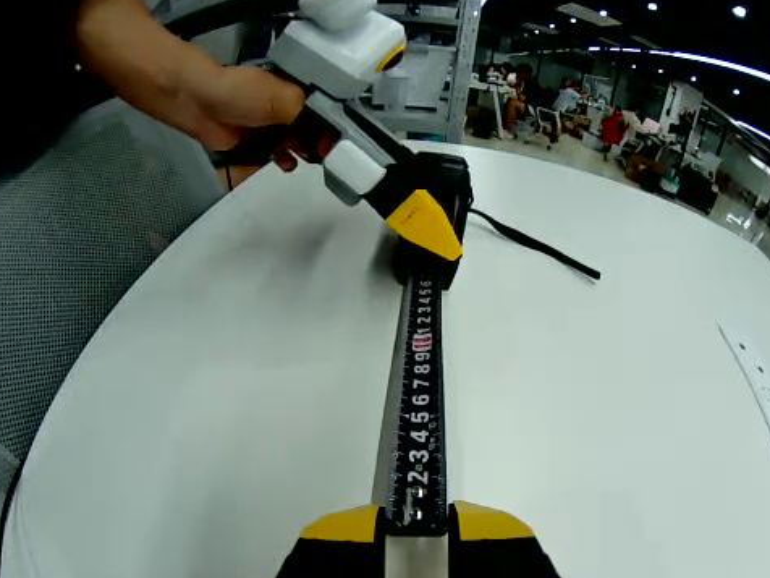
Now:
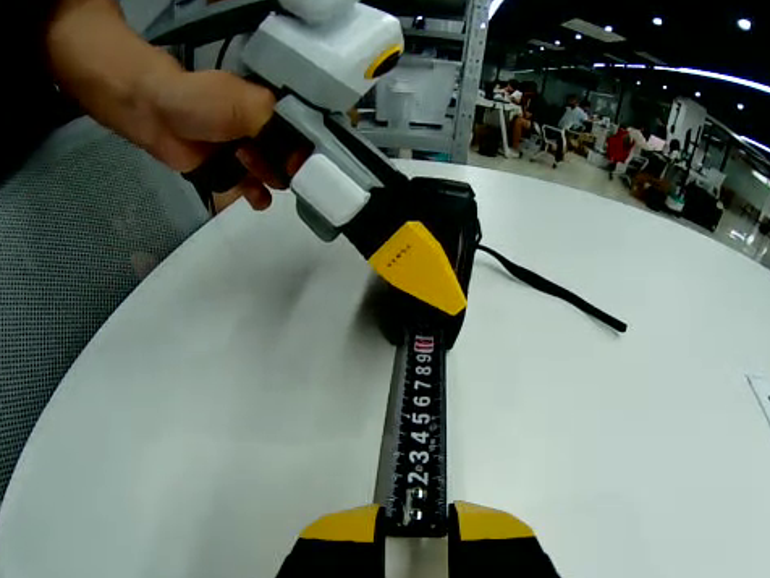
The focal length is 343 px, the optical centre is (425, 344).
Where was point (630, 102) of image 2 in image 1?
[625, 86]
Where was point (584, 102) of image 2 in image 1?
[579, 85]
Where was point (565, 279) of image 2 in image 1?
[548, 238]
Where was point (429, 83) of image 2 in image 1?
[424, 67]
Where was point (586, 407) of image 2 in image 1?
[565, 333]
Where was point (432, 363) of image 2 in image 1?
[436, 292]
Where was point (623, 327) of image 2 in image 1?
[598, 275]
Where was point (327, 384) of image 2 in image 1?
[350, 312]
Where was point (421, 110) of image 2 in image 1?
[416, 94]
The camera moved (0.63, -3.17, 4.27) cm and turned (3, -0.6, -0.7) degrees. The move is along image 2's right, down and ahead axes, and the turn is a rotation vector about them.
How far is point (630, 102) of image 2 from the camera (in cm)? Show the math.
Same point in image 1: (625, 86)
Lens distortion: too large to triangulate
Estimated depth ~ 396.5 cm
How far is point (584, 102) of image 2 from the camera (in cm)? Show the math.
Same point in image 1: (579, 85)
Lens distortion: too large to triangulate
Estimated depth ~ 421.3 cm
